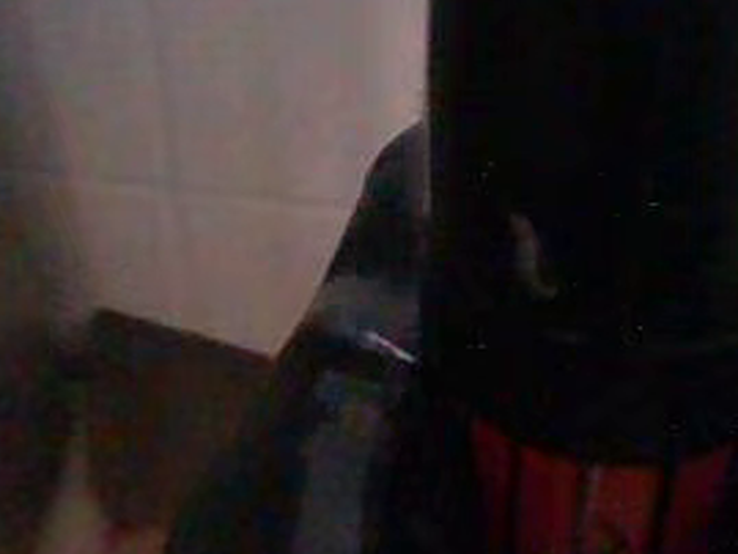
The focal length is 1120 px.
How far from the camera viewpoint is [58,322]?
0.849 m

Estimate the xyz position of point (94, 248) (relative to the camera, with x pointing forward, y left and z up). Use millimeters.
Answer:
(847, 197, 22)

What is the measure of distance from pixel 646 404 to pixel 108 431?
0.845m

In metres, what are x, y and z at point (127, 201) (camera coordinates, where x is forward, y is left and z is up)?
(0.805, 0.166, 0.053)

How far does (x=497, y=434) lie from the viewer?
6.8 centimetres

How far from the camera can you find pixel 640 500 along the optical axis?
68 millimetres

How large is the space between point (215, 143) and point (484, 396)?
0.697 metres

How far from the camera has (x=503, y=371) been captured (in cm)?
6.5

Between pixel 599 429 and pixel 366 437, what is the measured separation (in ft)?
0.044

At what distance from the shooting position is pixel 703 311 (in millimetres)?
60

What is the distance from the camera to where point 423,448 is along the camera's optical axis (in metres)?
0.065

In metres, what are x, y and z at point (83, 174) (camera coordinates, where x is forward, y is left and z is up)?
(0.794, 0.193, 0.071)

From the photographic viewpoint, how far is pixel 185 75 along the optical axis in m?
0.715

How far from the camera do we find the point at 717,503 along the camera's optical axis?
71 mm

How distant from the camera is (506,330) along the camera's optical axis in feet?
0.210
